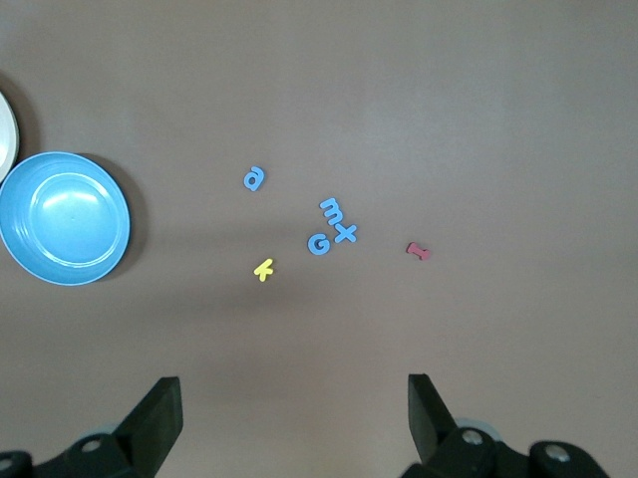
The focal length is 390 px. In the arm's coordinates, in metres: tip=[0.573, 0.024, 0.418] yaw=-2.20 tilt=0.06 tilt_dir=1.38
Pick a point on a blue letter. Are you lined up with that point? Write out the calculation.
Blue letter: at (317, 243)
Where the gripper would land: (326, 240)
Offset right in the picture ≈ -0.013 m
Offset up in the picture ≈ -0.004 m
Picture right, in the arm's axes = (cos(yaw), sin(yaw)) = (cos(-2.20), sin(-2.20)) = (-0.589, -0.808)
Picture up, in the arm's axes = (-sin(yaw), cos(yaw)) = (0.808, -0.589)
Move = offset right · picture right + offset up · picture up = -0.013 · (-0.589, -0.808) + (-0.004) · (0.808, -0.589) = (0.004, 0.013) m
New position = tip + move = (0.573, 0.024) + (0.004, 0.013) = (0.577, 0.037) m
Distance to move = √(0.004² + 0.013²) = 0.014 m
Lined up (within 0.02 m)? 0.014 < 0.02, so yes
